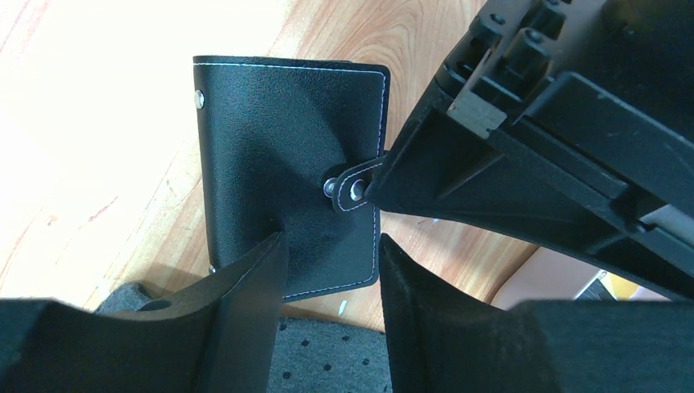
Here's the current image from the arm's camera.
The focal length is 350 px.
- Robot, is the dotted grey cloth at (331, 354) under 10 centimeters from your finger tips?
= Yes
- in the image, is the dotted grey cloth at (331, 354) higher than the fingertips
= No
